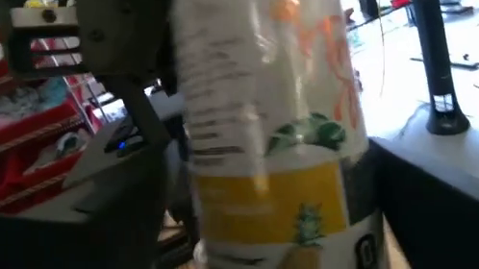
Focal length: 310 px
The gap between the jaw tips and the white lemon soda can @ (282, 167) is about 3.5 cm.
